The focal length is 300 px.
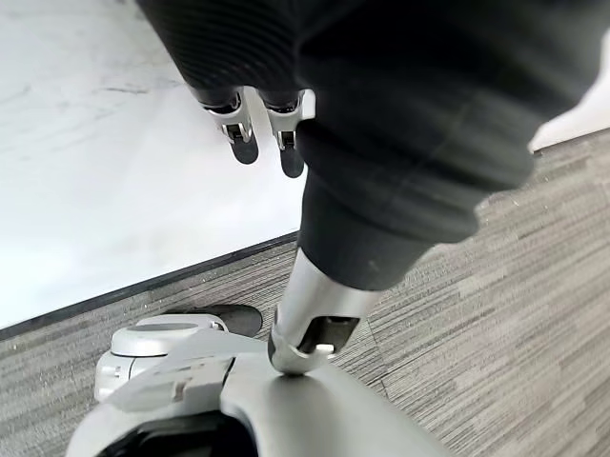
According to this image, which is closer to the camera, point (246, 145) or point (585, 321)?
point (246, 145)

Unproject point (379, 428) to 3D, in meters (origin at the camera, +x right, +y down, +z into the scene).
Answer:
(0.019, 0.050, 0.082)

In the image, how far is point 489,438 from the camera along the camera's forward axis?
2.290 ft

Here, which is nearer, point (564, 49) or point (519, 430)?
point (564, 49)

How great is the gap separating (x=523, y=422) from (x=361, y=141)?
0.97 meters

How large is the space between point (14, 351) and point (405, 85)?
2.210ft

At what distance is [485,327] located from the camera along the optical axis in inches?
29.13

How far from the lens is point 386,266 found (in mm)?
65

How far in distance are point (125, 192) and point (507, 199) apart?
897 mm

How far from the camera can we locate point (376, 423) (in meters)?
0.09

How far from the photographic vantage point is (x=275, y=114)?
0.15 metres

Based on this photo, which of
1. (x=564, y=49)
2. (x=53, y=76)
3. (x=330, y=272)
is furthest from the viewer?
(x=53, y=76)

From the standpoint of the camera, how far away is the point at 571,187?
91.0 cm

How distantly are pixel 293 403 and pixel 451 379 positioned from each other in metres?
0.73

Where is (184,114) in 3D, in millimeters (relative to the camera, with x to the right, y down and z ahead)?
(-88, -91, 208)

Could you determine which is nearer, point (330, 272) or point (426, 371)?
point (330, 272)

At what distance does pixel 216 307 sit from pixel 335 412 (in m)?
0.51

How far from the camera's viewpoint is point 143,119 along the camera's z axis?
0.20 metres

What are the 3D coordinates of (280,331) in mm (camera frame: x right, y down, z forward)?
(-10, 26, 91)

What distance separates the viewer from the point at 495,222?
31.30 inches

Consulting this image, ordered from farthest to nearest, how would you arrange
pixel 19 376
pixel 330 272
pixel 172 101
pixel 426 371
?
pixel 426 371, pixel 19 376, pixel 172 101, pixel 330 272

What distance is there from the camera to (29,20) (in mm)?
121
